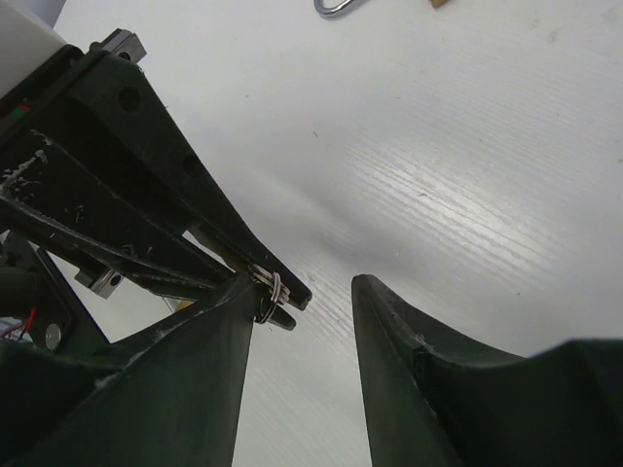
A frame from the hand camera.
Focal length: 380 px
Taking depth into account, what's the distance between the spot at (318, 117) and the spot at (601, 27)?
(1) 20.1 centimeters (2) 43.1 centimeters (3) 29.4 centimeters
1
closest to cam between the spot at (396, 181) and the spot at (421, 443)?
(1) the spot at (396, 181) (2) the spot at (421, 443)
2
Pick the nearer of the spot at (418, 411) and the spot at (128, 20).
(1) the spot at (128, 20) (2) the spot at (418, 411)
2
What depth would a depth sensor at the camera report for the spot at (601, 27)?
(1) 49.4 centimeters (2) 24.1 centimeters
2
